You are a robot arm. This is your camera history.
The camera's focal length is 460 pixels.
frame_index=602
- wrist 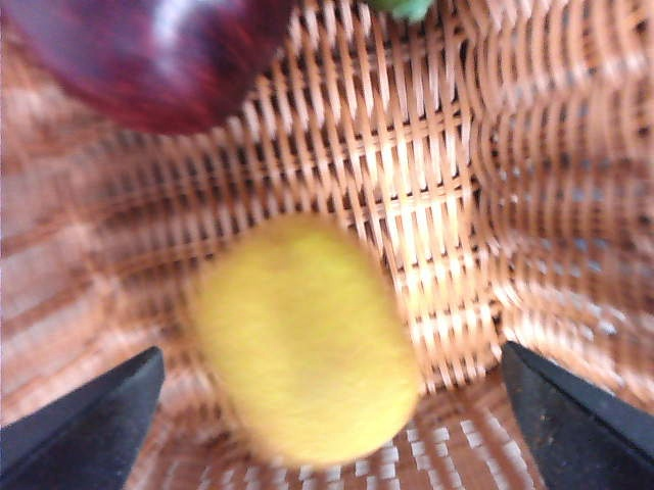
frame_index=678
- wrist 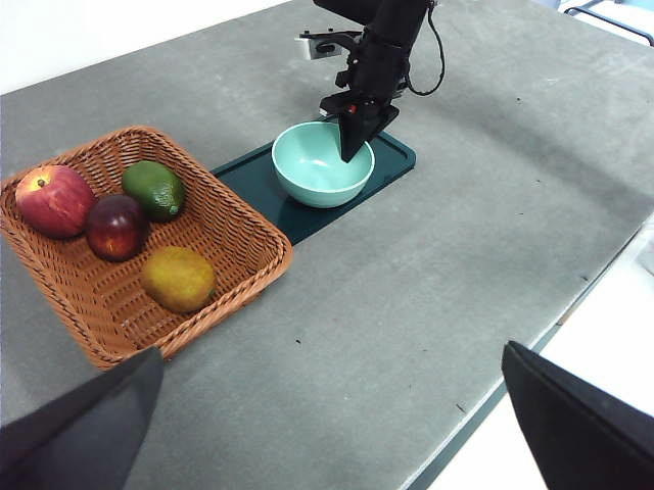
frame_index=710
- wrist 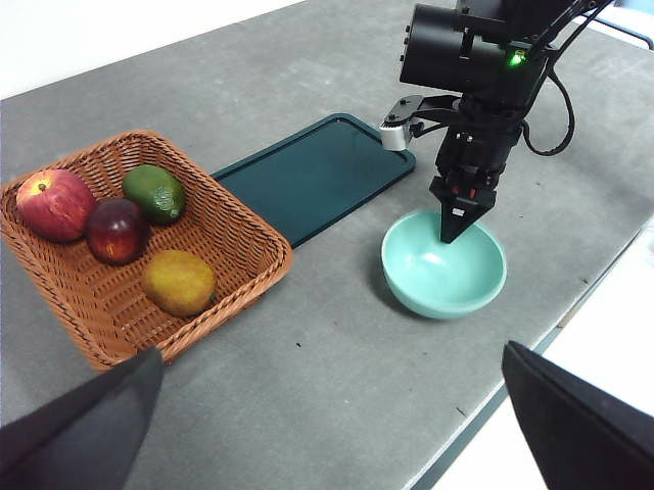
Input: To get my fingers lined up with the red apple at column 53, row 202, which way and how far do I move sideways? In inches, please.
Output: 11.0 in to the left
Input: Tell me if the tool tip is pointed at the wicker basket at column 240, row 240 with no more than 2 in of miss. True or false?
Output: False
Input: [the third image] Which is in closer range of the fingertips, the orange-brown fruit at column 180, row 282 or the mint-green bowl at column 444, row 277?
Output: The orange-brown fruit
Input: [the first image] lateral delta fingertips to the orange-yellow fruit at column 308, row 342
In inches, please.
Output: 0.3 in to the left
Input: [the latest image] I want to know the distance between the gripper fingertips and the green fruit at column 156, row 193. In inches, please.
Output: 16.9 in
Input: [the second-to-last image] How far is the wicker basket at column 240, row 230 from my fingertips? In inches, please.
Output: 14.6 in
